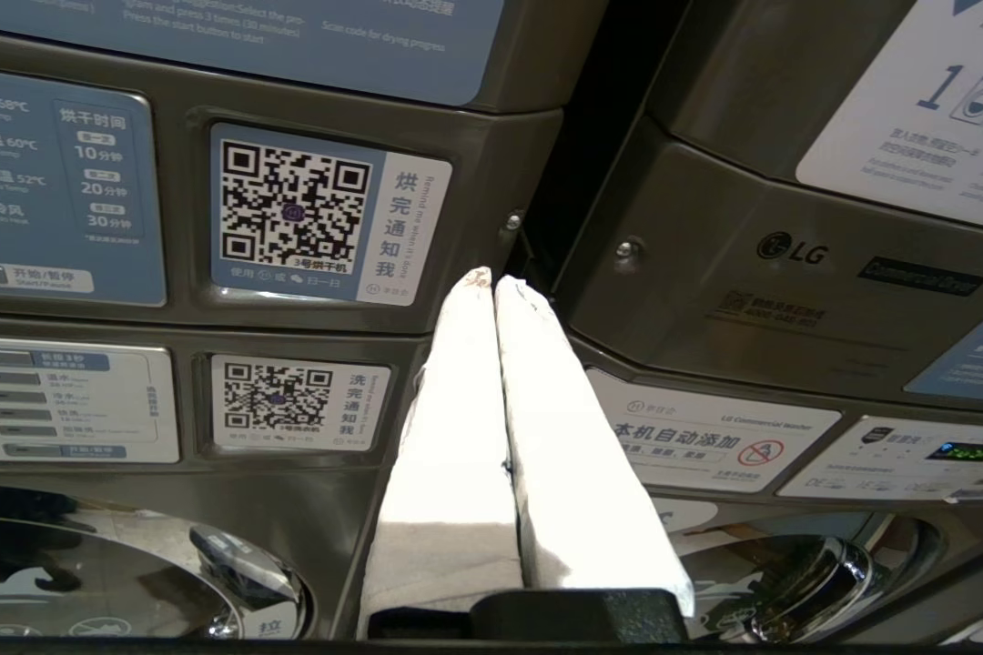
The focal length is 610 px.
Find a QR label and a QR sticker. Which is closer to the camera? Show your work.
QR label: at (294, 403), depth ≈ 36.0 cm
QR sticker: at (294, 194), depth ≈ 25.8 cm
Comparison: 25.8 < 36.0
Closer to the camera: QR sticker
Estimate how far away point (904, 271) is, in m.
0.318
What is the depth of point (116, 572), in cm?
51.6
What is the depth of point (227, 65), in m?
0.215
